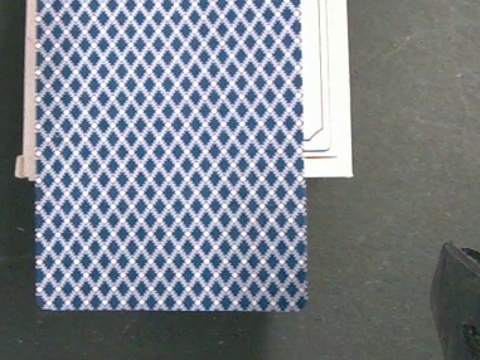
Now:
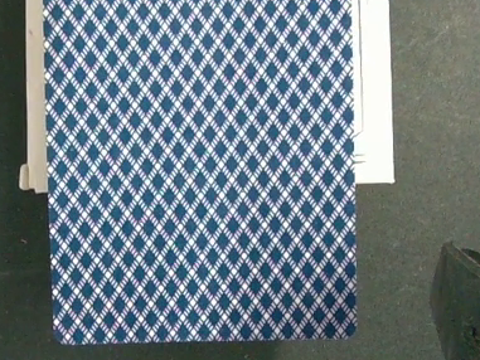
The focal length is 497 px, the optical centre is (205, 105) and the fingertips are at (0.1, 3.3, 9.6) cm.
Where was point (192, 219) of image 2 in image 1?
[161, 200]
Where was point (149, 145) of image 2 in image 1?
[124, 133]
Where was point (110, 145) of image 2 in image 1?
[90, 133]
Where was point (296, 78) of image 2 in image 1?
[253, 76]
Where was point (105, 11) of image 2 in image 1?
[88, 18]
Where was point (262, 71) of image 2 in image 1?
[223, 70]
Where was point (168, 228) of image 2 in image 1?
[139, 207]
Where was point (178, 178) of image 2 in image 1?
[149, 163]
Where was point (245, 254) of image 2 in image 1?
[207, 232]
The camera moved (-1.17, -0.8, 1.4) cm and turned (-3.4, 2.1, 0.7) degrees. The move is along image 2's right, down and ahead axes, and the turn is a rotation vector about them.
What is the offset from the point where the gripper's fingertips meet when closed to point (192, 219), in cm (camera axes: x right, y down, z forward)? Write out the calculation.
In image 1: (161, 200)
Lens distortion: small
With the camera's turn undone = (161, 200) rotated by (3.4, -2.1, -0.7) degrees = (144, 171)
Disparity in x = 144 − 192 = -48 px
Pixels from centre = 144 − 205 = -61 px
Depth = (focal length × move right − pixels from centre × move ahead) ÷ disparity = (497 × (-1.17) − (-61) × 1.4) ÷ (-48) = (-581.49 − (-85.4)) ÷ (-48) = -496.09 ÷ (-48) = 10.3 cm
Right of the camera = (x − centre x) × depth ÷ focal length = (192 − 205) × 10.3 ÷ 497 = -0.3 cm
Down from the camera = (y − centre y) × depth ÷ focal length = (219 − 105) × 10.3 ÷ 497 = 2.4 cm
From the fingertips = (right, down, depth) − fingertips = (-0.3, 2.4, 10.3) − (0.1, 3.3, 9.6) = (-0.4, -0.9, 0.7) cm
If I closed now, would that point be between the fingertips? maybe
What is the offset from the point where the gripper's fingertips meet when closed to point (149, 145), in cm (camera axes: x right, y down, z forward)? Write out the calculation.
In image 1: (124, 133)
Lens distortion: small
With the camera's turn undone = (124, 133) rotated by (3.4, -2.1, -0.7) degrees = (105, 105)
Disparity in x = 105 − 149 = -44 px
Pixels from centre = 105 − 205 = -100 px
Depth = (focal length × move right − pixels from centre × move ahead) ÷ disparity = (497 × (-1.17) − (-100) × 1.4) ÷ (-44) = (-581.49 − (-140)) ÷ (-44) = -441.49 ÷ (-44) = 10.0 cm
Right of the camera = (x − centre x) × depth ÷ focal length = (149 − 205) × 10.0 ÷ 497 = -1.1 cm
Down from the camera = (y − centre y) × depth ÷ focal length = (145 − 105) × 10.0 ÷ 497 = 0.8 cm
From the fingertips = (right, down, depth) − fingertips = (-1.1, 0.8, 10.0) − (0.1, 3.3, 9.6) = (-1.2, -2.5, 0.4) cm
If I closed now, would that point be between the fingertips? no
